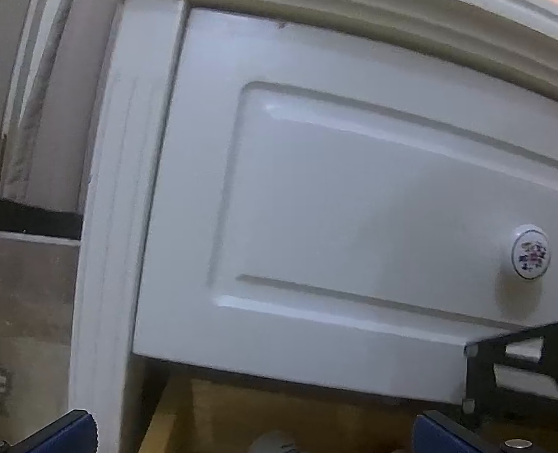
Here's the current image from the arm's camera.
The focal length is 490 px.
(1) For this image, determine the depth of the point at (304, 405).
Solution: 14.4 in
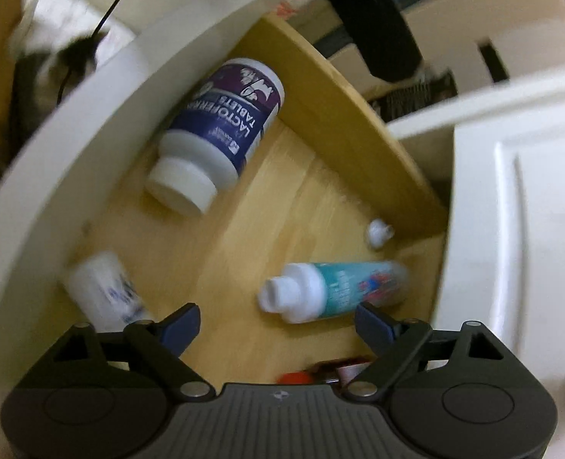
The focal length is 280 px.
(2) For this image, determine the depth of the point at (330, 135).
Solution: 9.2 in
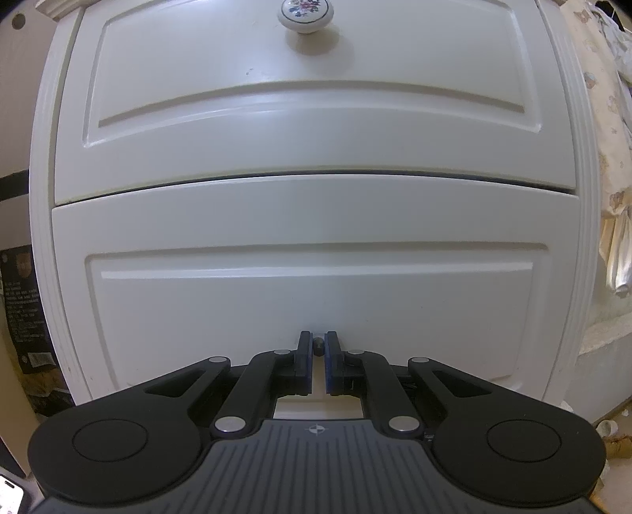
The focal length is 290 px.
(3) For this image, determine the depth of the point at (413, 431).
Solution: 2.1 in
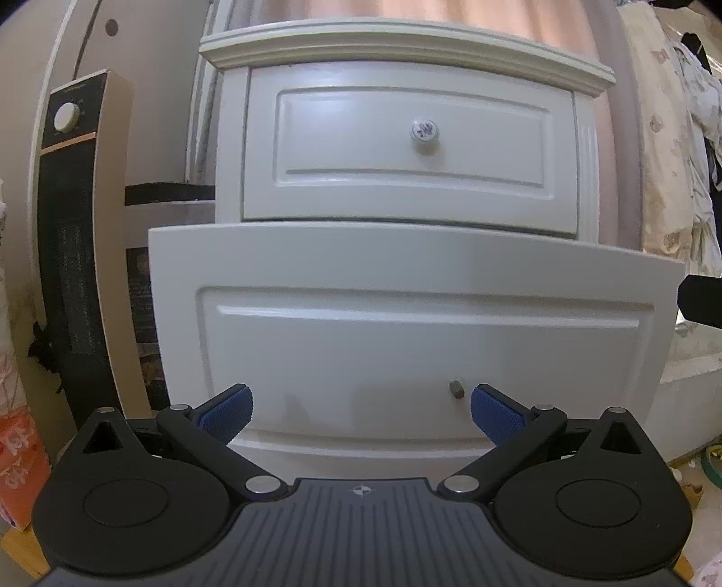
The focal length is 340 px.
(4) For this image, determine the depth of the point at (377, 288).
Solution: 7.1 in
